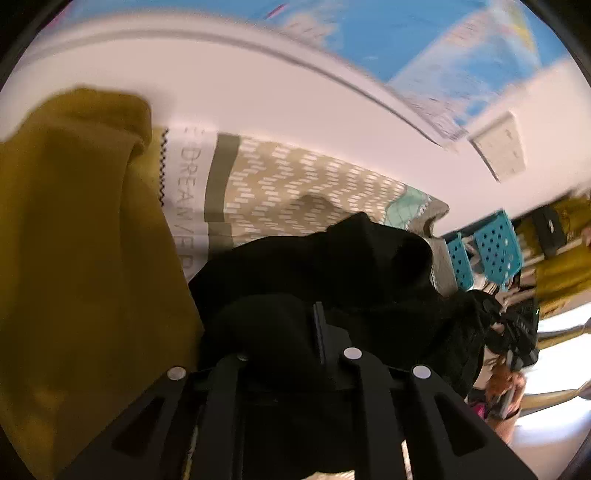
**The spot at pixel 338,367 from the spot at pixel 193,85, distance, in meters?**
0.197 m

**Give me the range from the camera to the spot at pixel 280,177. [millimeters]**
244 mm

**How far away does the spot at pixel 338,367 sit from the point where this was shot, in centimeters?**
7.7 cm

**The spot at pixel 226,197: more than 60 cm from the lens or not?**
No

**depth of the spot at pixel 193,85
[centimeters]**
12.5 cm

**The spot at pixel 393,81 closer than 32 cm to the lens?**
Yes

